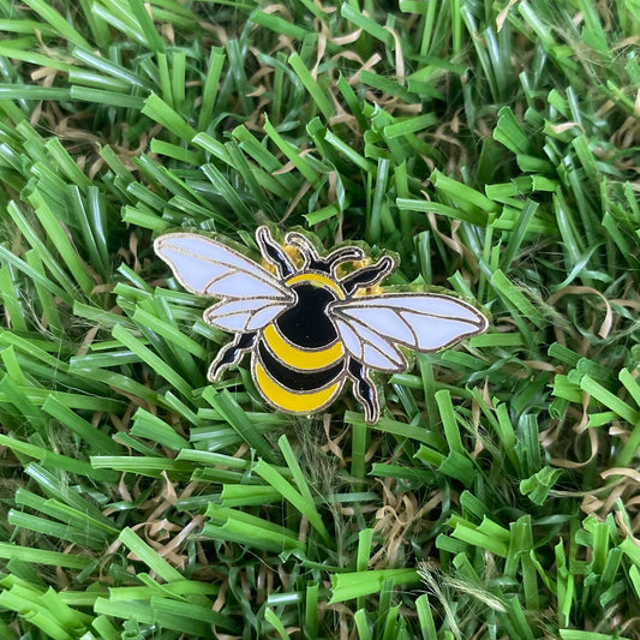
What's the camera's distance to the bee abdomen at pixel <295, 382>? Looks like 12.1cm.
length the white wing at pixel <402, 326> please I'd say 1.5cm.
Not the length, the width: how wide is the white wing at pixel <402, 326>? Approximately 0.8cm.
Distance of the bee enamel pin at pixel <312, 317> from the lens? It's 12.2cm away.
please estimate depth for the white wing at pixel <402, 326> Approximately 12.0cm.
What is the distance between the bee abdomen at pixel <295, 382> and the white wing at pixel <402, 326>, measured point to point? roughly 1.2cm
